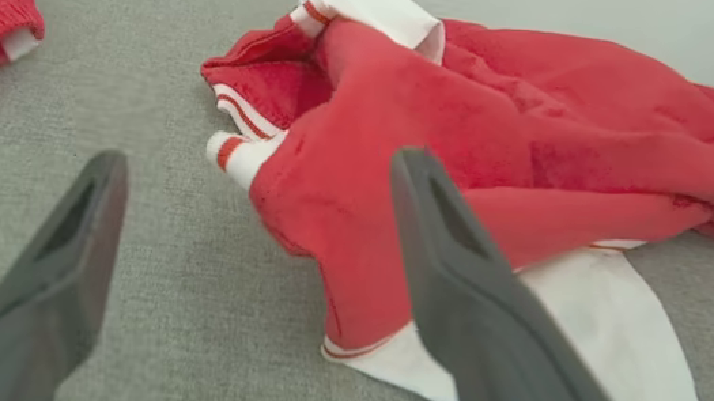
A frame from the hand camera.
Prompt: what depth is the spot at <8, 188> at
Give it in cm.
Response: That's 20.4 cm.

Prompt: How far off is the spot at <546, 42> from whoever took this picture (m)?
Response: I'd estimate 0.370 m.

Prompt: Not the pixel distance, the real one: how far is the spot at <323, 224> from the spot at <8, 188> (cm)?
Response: They're about 11.2 cm apart.

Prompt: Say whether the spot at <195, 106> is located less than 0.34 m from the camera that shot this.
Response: Yes.

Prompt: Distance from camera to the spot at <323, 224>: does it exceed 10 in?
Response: No.

